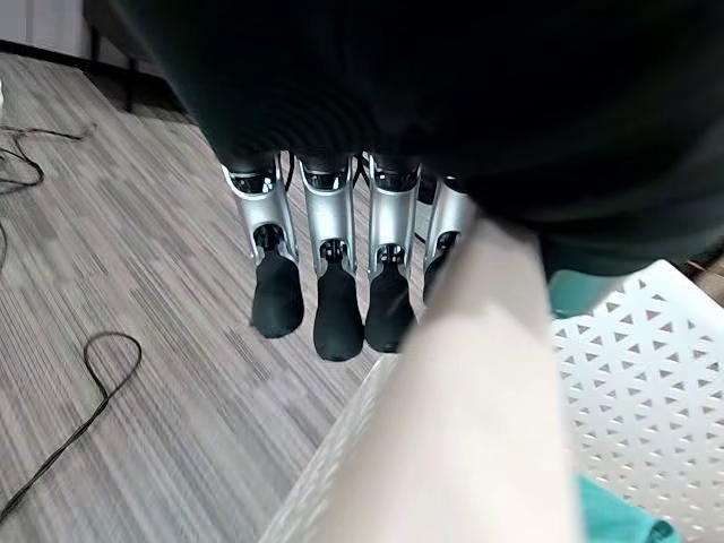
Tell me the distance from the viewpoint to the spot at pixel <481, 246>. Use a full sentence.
The spot at pixel <481, 246> appears at a camera distance of 0.081 m.
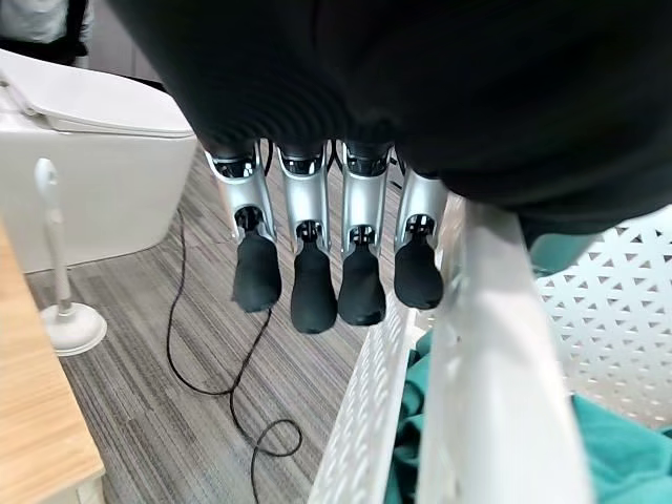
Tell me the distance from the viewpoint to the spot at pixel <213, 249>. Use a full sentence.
The spot at pixel <213, 249> appears at a camera distance of 1.030 m.
